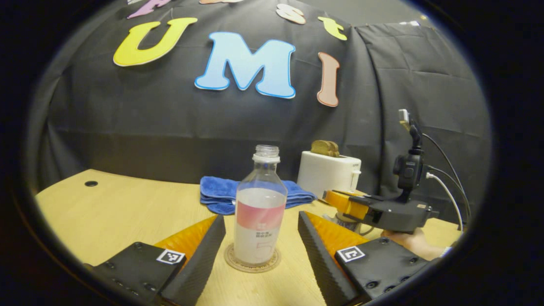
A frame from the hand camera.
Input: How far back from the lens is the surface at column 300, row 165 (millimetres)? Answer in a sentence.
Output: In camera coordinates, the surface at column 300, row 165 has a depth of 605mm.
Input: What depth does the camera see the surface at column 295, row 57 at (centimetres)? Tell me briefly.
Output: The surface at column 295, row 57 sits 55.8cm from the camera.
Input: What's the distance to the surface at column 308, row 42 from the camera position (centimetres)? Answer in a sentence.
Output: Relative to the camera, the surface at column 308, row 42 sits at a depth of 57.3cm.
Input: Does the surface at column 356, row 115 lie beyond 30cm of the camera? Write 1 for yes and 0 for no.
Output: 1
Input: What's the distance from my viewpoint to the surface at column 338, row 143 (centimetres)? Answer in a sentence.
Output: Seen from the camera, the surface at column 338, row 143 lies at a depth of 68.7cm.
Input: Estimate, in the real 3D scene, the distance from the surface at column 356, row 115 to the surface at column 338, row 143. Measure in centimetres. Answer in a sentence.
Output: The surface at column 356, row 115 and the surface at column 338, row 143 sit about 21.3cm from each other.
